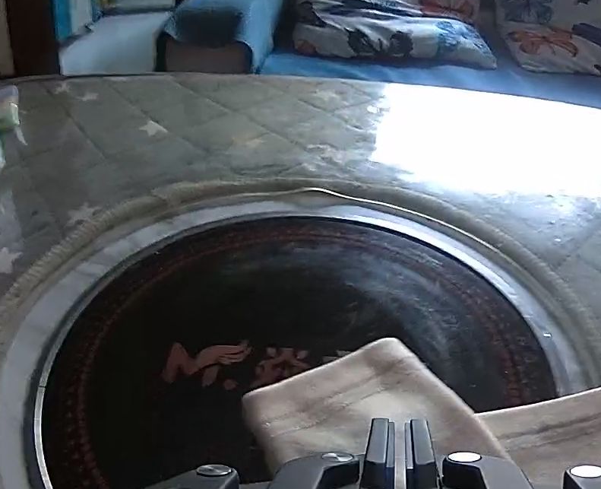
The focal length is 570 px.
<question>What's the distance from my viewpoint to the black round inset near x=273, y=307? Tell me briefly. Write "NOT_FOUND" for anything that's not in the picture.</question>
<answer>Looks like 10.6 inches.</answer>
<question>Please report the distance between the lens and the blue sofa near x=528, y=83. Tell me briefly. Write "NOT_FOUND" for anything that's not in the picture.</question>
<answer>58.4 inches or so.</answer>
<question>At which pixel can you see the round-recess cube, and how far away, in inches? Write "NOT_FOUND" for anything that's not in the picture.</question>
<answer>NOT_FOUND</answer>
